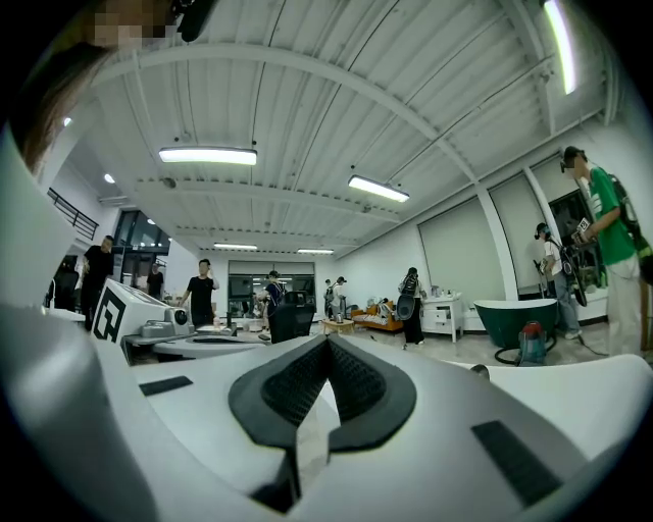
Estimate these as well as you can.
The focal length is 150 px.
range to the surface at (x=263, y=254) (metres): 5.55
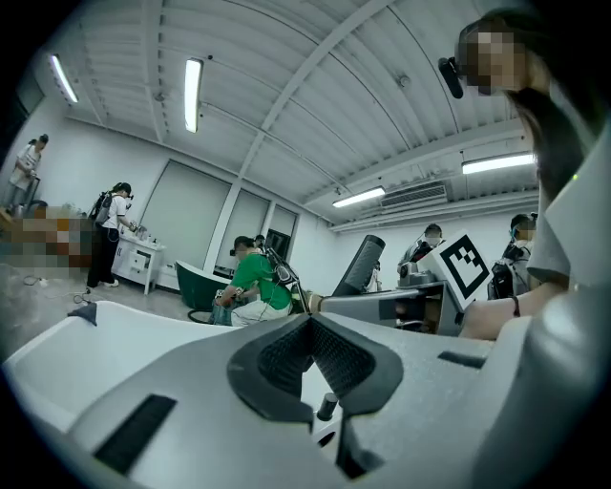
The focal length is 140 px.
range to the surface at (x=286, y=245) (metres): 3.84
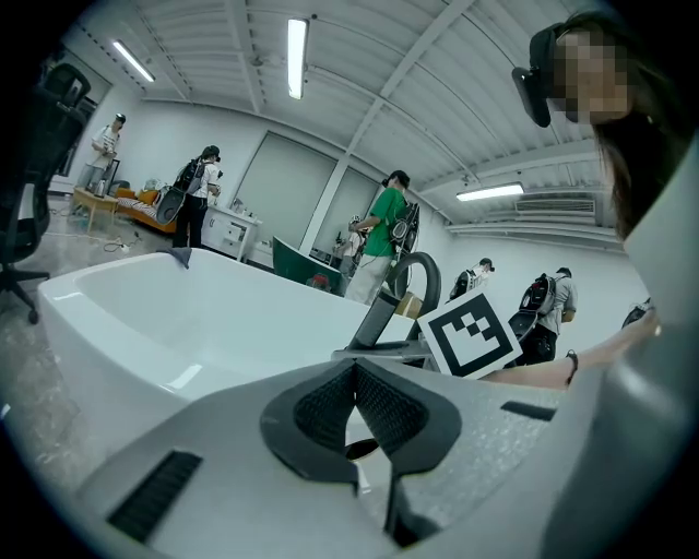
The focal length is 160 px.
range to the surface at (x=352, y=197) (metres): 3.28
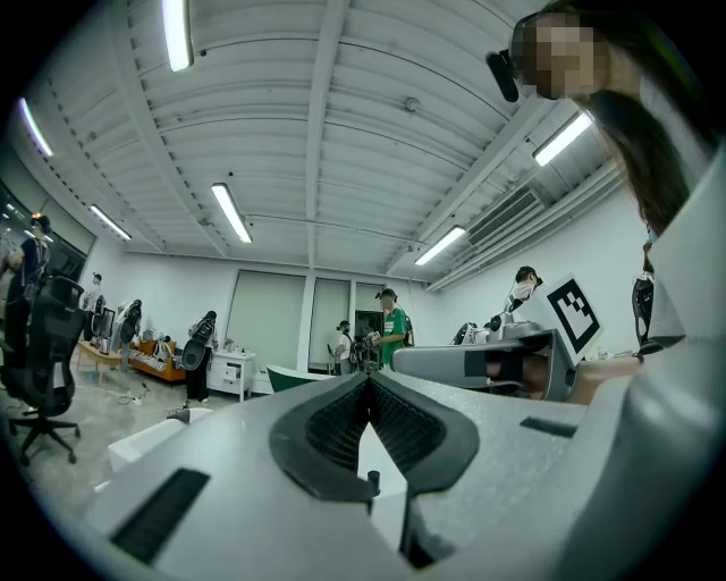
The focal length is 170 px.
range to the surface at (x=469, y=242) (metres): 2.65
